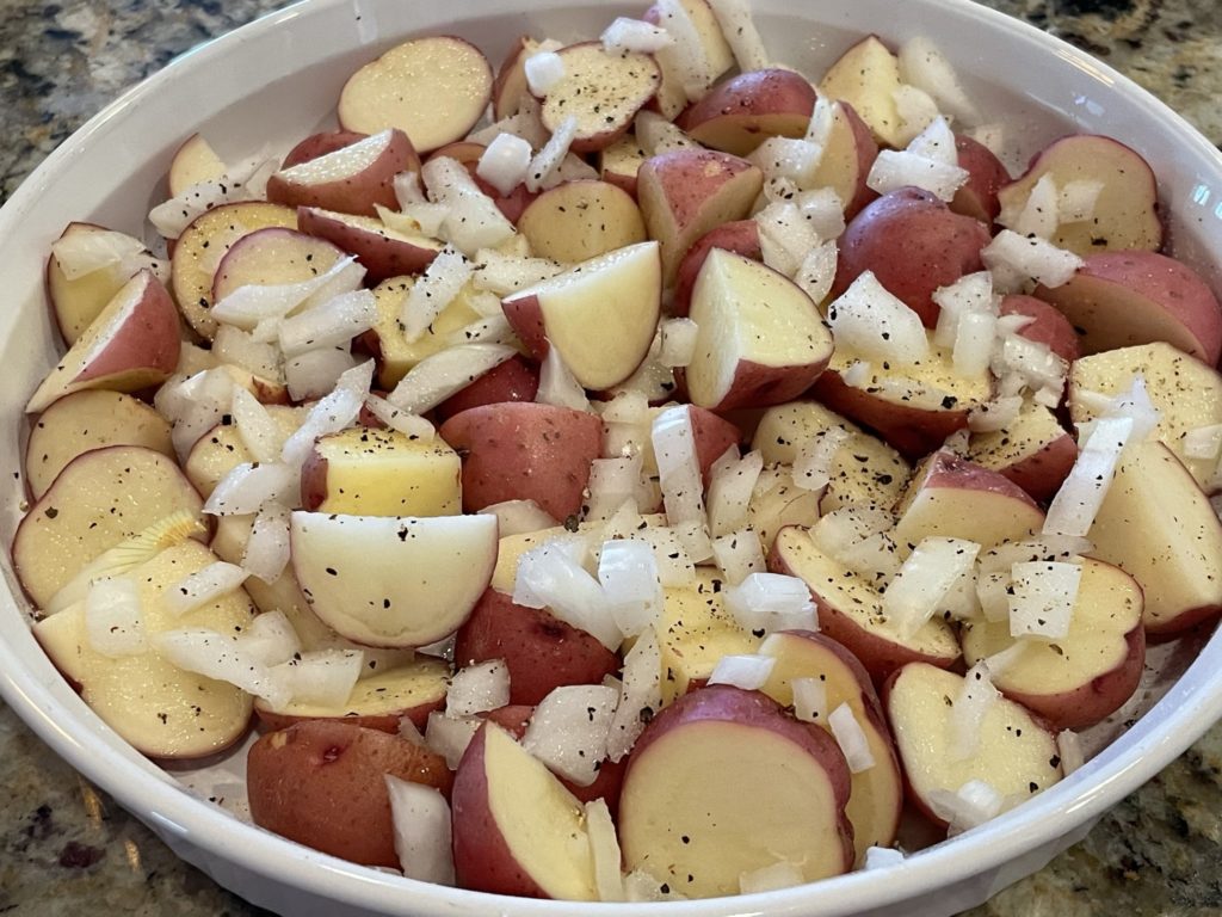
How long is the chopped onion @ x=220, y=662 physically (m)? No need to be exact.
About 0.03 metres

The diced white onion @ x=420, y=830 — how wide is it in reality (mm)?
About 12 millimetres

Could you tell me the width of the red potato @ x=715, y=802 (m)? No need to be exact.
About 0.05 metres

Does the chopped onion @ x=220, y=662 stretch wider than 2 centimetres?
No

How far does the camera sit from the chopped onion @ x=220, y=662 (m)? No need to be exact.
About 0.38 metres

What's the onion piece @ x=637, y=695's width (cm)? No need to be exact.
About 1 centimetre

